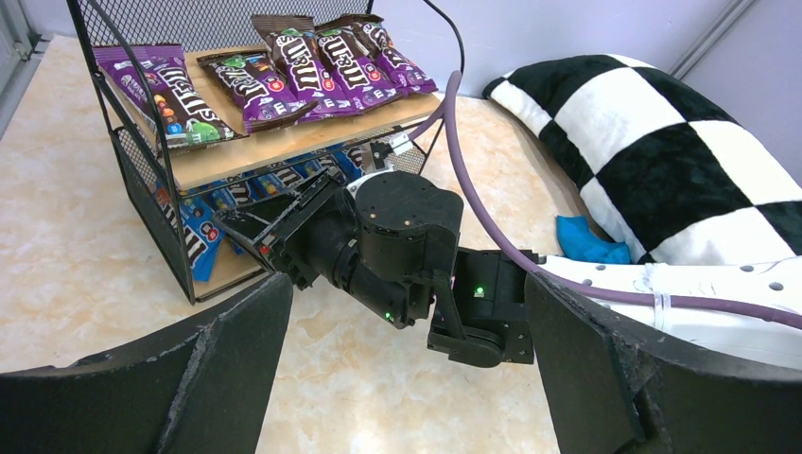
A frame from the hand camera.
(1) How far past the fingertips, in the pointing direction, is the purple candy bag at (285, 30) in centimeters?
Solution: 31.6
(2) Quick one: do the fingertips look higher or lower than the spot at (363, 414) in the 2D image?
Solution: higher
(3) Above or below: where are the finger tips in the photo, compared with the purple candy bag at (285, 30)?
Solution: below
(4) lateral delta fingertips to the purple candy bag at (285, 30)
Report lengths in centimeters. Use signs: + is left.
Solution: 11.9
